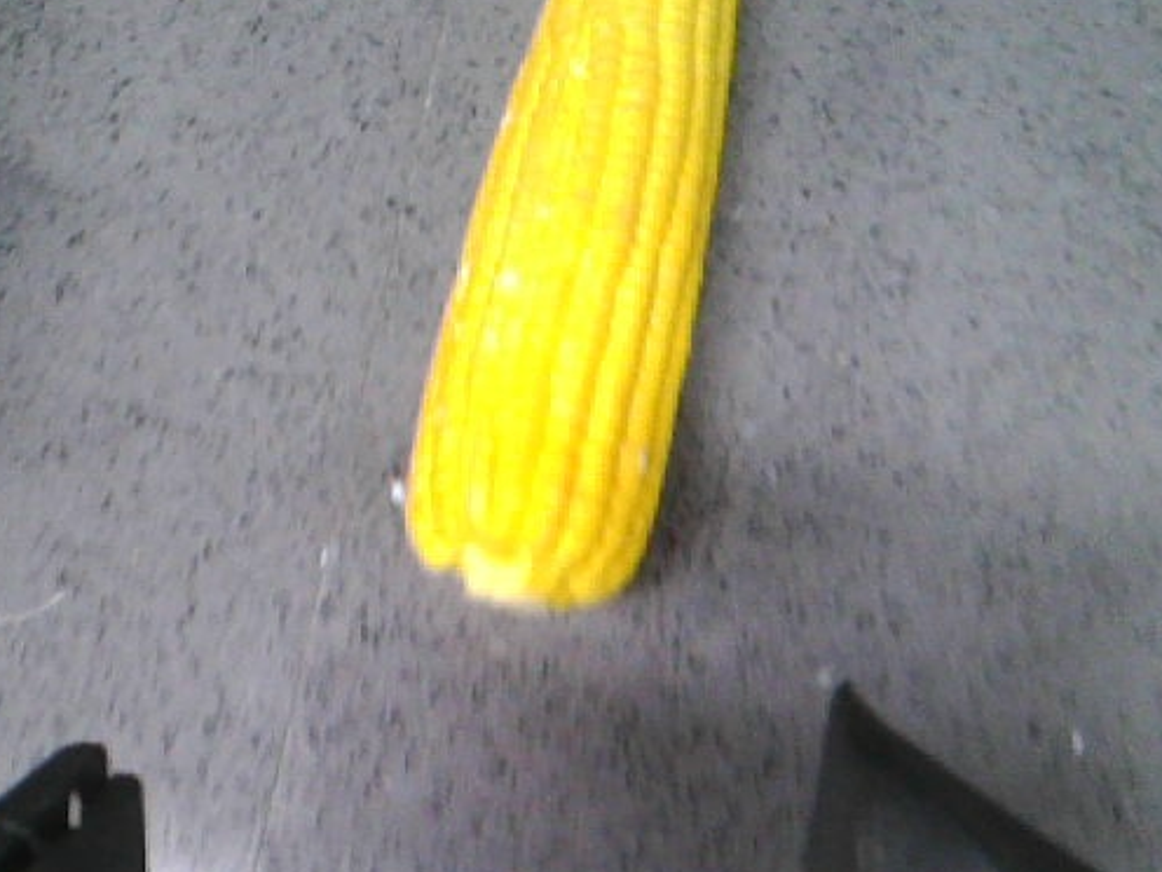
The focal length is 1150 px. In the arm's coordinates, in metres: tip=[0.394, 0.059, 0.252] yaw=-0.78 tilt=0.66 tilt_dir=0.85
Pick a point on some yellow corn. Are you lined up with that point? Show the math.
Yellow corn: pixel (563, 348)
Going straight down, the gripper lands at: (510, 843)
Error right in the picture ≈ 0.015 m
Error up in the picture ≈ 0.089 m
Picture right, in the arm's axes = (cos(yaw), sin(yaw)) = (cos(-0.78), sin(-0.78)) = (0.711, -0.703)
Picture up, in the arm's axes = (-sin(yaw), cos(yaw)) = (0.703, 0.711)
Move = error right · picture right + error up · picture up = 0.015 · (0.711, -0.703) + 0.089 · (0.703, 0.711) = (0.073, 0.053) m
New position = tip + move = (0.394, 0.059) + (0.073, 0.053) = (0.467, 0.112) m
Length of the move = √(0.073² + 0.053²) = 0.090 m
Lined up (within 0.02 m)? 0.090 ≥ 0.02, so no
